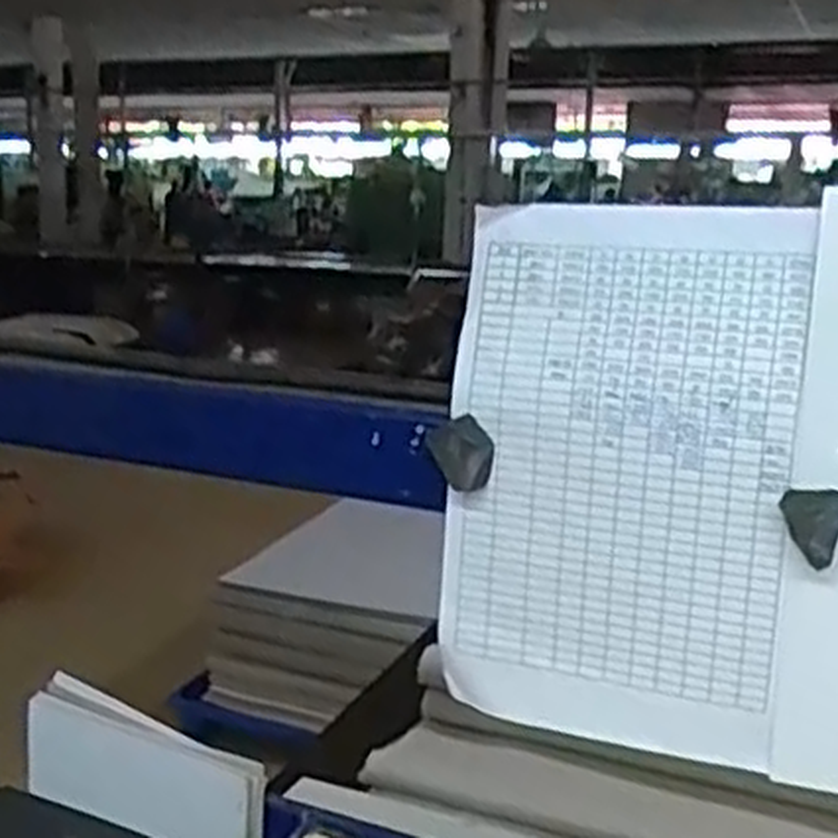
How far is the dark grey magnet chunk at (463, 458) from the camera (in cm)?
64.0
